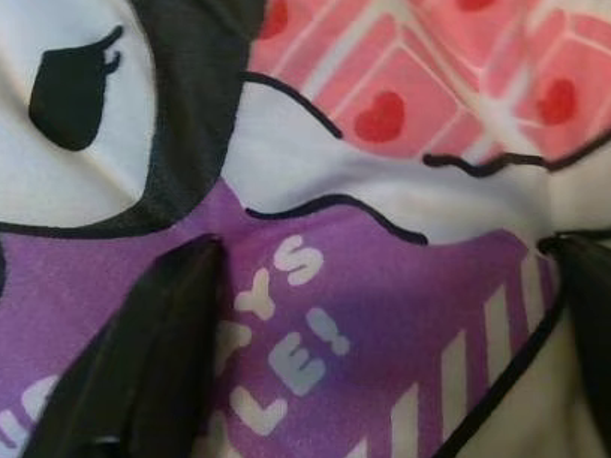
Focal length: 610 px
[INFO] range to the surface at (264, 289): 10 centimeters
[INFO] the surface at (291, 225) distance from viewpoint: 10 centimeters
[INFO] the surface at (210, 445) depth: 10 centimeters
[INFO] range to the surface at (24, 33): 10 centimeters
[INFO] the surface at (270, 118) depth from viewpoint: 9 centimeters
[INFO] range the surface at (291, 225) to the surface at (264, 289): 1 centimeter
